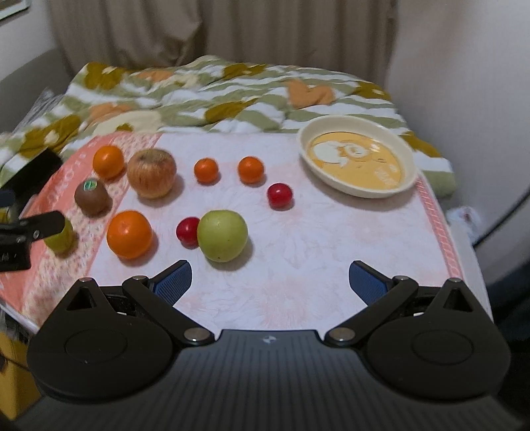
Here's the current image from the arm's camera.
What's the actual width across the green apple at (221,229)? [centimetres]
5.2 cm
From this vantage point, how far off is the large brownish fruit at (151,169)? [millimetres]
283 mm
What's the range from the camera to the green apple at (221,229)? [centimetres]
23.9 cm
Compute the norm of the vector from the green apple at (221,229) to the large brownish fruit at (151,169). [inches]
5.0 in
